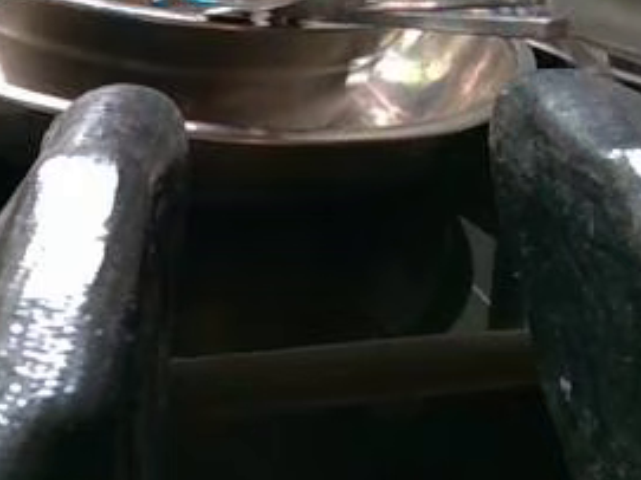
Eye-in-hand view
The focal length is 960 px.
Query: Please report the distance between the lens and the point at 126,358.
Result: Its depth is about 61 mm.
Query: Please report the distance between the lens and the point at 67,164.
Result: Its depth is about 74 mm.
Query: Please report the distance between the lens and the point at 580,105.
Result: Its depth is about 84 mm.
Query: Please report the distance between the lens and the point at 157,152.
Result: Its depth is about 80 mm.
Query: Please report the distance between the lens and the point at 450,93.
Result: Its depth is about 228 mm.
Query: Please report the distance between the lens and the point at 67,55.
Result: Its depth is about 190 mm.
